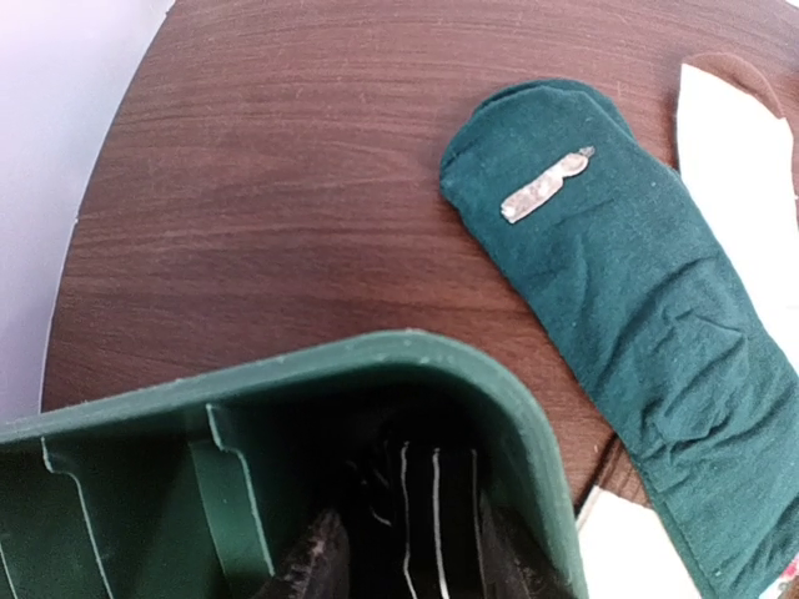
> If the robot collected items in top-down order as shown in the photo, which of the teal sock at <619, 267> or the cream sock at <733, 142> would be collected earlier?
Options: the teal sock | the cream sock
the cream sock
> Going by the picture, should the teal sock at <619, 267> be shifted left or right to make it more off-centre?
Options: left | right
right
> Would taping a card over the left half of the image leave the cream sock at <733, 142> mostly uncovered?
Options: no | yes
yes
